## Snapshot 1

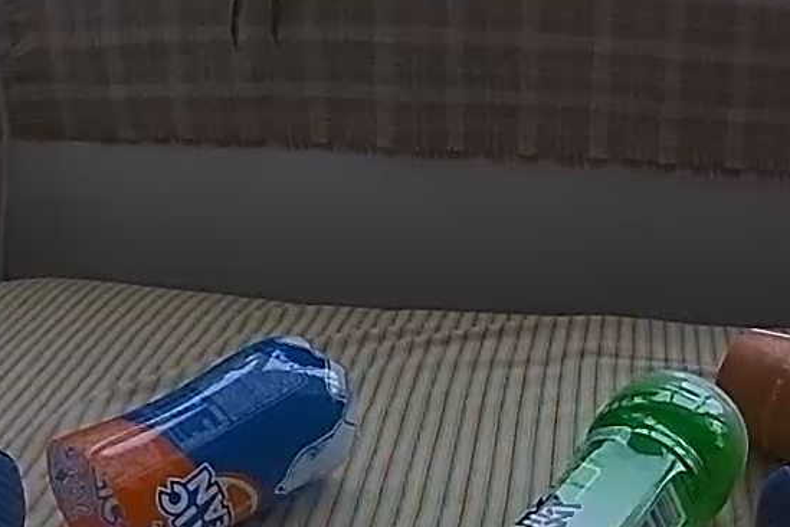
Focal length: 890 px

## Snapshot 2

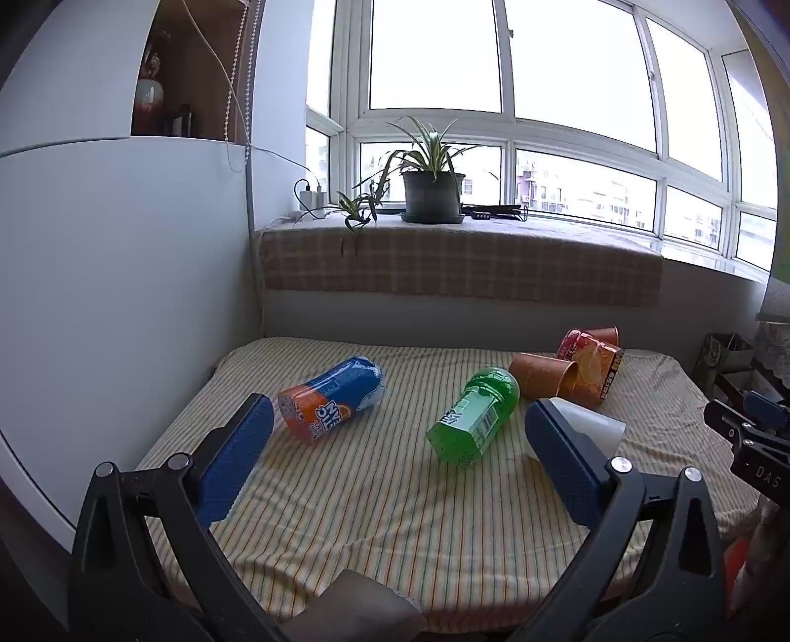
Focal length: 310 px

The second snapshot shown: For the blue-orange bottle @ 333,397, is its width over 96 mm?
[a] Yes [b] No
[b]
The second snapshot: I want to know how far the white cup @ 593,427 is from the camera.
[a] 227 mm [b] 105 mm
[a]
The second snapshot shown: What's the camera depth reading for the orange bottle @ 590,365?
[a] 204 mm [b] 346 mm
[b]
